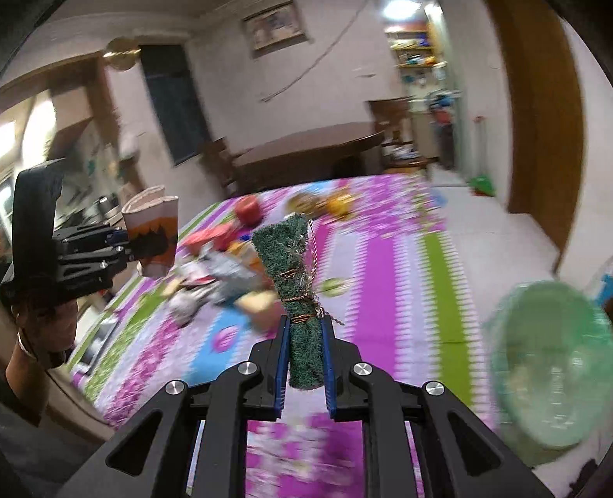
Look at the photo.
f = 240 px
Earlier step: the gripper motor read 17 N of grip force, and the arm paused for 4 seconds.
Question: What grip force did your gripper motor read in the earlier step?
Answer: It read 17 N of grip force.

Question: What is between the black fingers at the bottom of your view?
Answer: A dark green, rough-textured strip tied with brown cord.

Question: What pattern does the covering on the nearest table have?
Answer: It has stripes in purple, white and green, with floral designs among them.

Question: Is the dark wooden table at 306,147 farther from the camera than pixel 424,380, or is it the other way around?
Answer: the dark wooden table at 306,147

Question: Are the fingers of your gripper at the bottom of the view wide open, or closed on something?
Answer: They are closed on something.

Question: Tell me how far into the scene the spot at 247,211 sits, measured from the camera.
Answer: 0.56 m

